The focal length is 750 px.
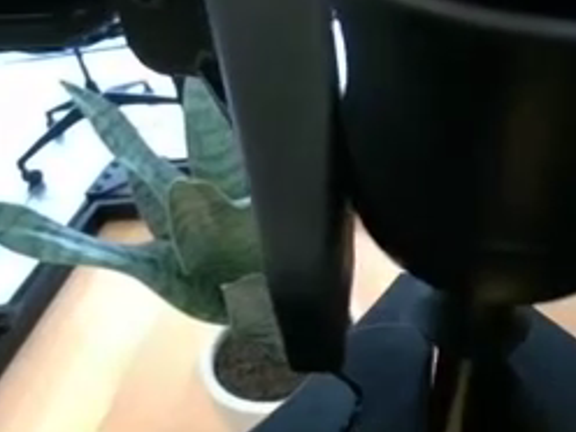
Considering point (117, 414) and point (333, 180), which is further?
point (117, 414)

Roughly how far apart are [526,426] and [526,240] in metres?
0.018

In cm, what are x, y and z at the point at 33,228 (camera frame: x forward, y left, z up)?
(33.3, 10.6, -0.5)

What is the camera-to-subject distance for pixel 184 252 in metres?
0.307

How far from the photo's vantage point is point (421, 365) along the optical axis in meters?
0.076

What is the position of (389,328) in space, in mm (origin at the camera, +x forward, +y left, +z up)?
(85, -12, -13)

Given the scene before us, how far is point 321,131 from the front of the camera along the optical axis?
2.73 inches

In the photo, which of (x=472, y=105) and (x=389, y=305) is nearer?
(x=472, y=105)

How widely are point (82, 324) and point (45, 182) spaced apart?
7.625 feet

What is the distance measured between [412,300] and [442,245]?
29 millimetres

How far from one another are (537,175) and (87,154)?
2967mm

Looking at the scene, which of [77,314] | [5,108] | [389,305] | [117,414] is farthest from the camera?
[5,108]

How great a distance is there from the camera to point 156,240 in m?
0.388

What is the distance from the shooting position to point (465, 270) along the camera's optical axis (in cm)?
6.7

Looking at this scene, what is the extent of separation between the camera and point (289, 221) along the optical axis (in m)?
0.070

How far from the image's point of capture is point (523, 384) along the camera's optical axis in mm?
71

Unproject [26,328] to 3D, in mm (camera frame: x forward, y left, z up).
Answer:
(606, 198, -85)

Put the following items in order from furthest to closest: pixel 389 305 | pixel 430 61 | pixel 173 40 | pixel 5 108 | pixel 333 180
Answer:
pixel 5 108 > pixel 173 40 > pixel 389 305 > pixel 333 180 > pixel 430 61

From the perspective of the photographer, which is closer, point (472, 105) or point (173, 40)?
point (472, 105)

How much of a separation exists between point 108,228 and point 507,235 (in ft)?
2.202

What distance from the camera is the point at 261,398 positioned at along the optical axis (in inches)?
15.50

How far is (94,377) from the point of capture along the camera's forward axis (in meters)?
0.549
